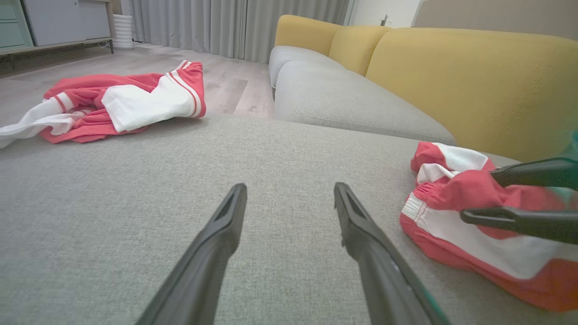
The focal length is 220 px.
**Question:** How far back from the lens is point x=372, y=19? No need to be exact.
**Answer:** It's 2.3m away.

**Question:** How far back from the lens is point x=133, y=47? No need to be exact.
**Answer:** It's 2.8m away.

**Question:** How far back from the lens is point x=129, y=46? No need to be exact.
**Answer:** It's 2.6m away.

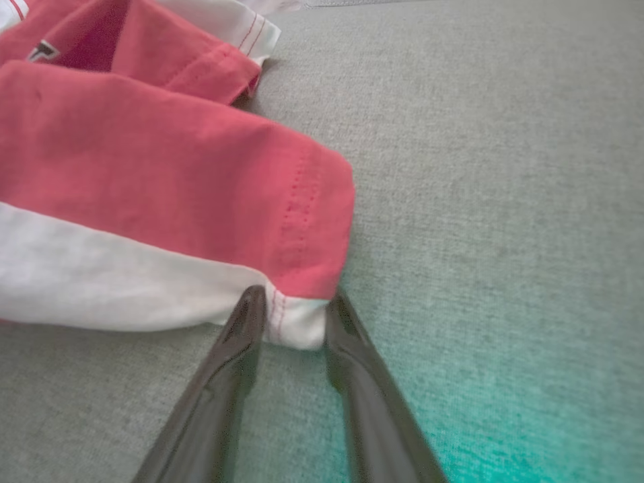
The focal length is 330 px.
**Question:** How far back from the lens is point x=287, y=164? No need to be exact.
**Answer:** It's 0.1m away.

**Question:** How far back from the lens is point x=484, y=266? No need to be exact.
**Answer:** It's 0.1m away.

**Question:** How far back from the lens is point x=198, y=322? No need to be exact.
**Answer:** It's 0.1m away.

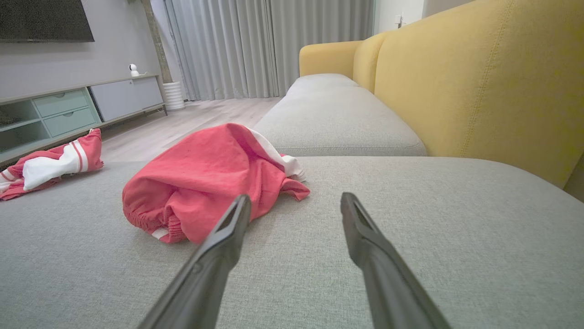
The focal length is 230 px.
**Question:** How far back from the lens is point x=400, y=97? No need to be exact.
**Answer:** It's 0.9m away.

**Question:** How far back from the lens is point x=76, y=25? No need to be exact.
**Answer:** It's 2.0m away.

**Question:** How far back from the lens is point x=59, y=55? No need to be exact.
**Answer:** It's 1.9m away.

